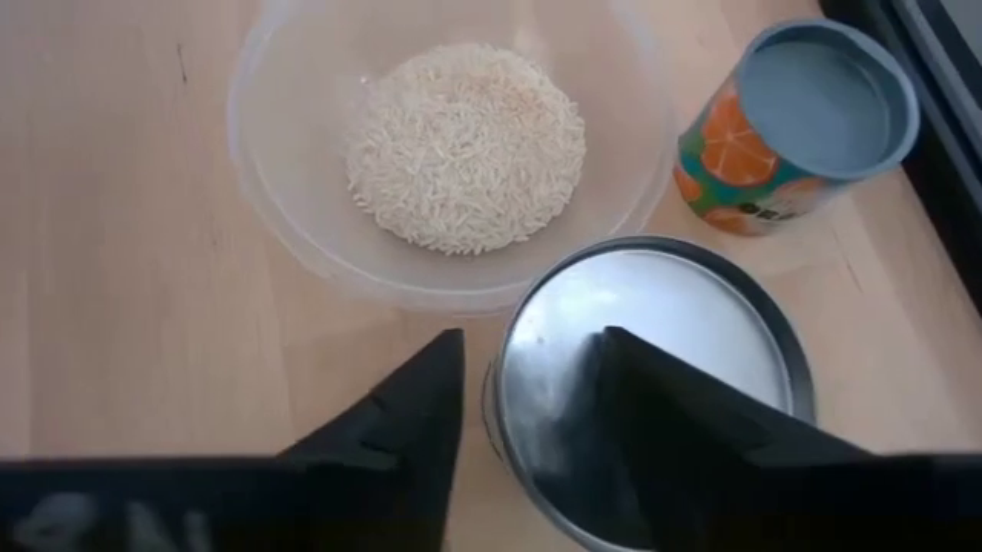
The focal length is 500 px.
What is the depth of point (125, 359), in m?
0.192
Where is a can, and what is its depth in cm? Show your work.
Location: (806, 124)
Endpoints: (749, 50), (829, 198)
Apparent span = √((829 − 749)² + (198 − 50)²) = 168 px
Physical span ≈ 6.1 cm
Distance = focal length × physical span ÷ apparent span = 500 × 6.1 ÷ 168 = 18.2 cm
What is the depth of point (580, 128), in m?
0.212
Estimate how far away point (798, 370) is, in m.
0.107
